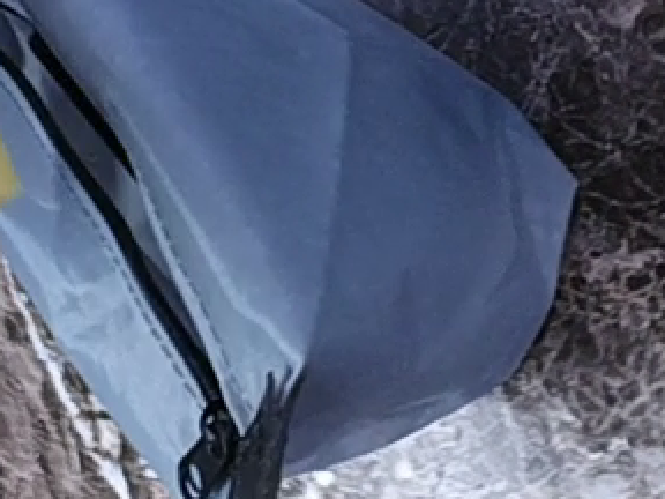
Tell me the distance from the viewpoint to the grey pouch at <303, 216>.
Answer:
11.1 cm
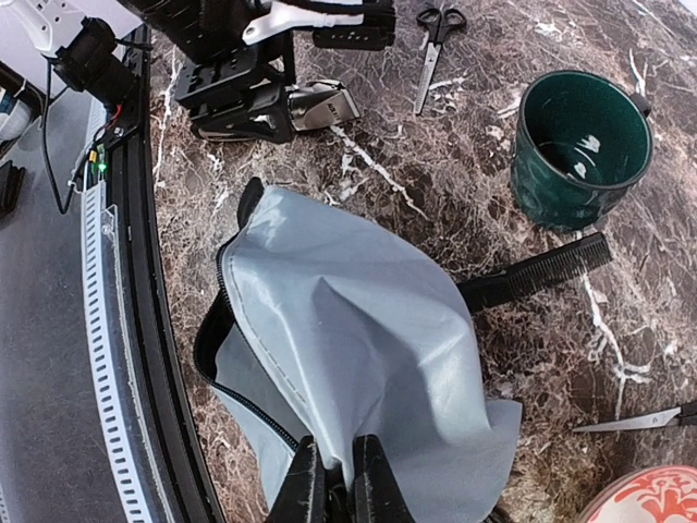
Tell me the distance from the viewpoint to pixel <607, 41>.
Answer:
27.0 cm
